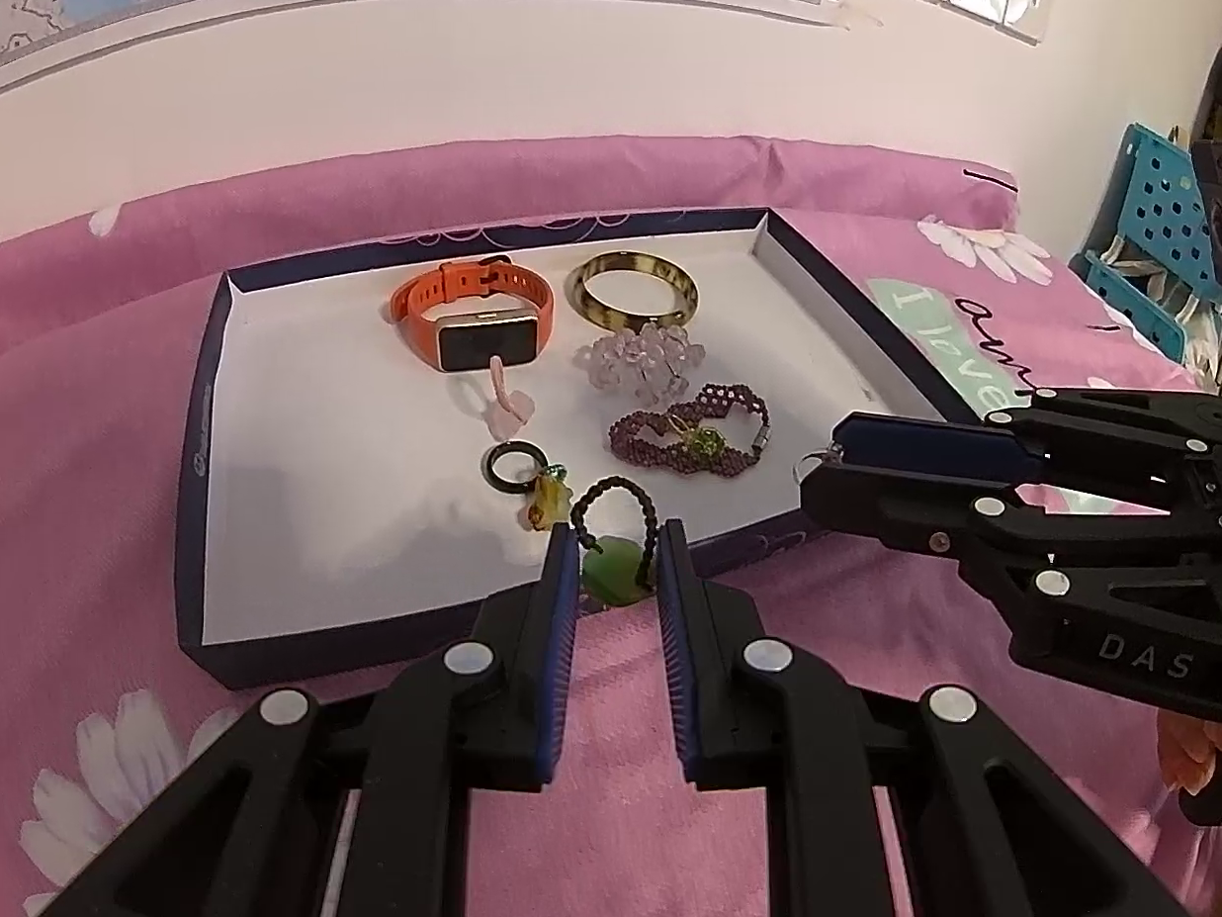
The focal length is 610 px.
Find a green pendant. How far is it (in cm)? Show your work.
Pixel: (609, 572)
Opposite edges: (607, 536), (619, 606)
Size in the image = sqrt((619 - 607)^2 + (606 - 536)^2) = 71 px
Actual size ≈ 1.5 cm
Distance = focal length * actual size / size in the image = 610 * 1.5 / 71 = 12.9 cm
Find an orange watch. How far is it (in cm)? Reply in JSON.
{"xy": [456, 344], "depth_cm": 24.0}
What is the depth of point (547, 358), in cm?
26.3
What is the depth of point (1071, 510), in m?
0.23
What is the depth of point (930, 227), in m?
0.43
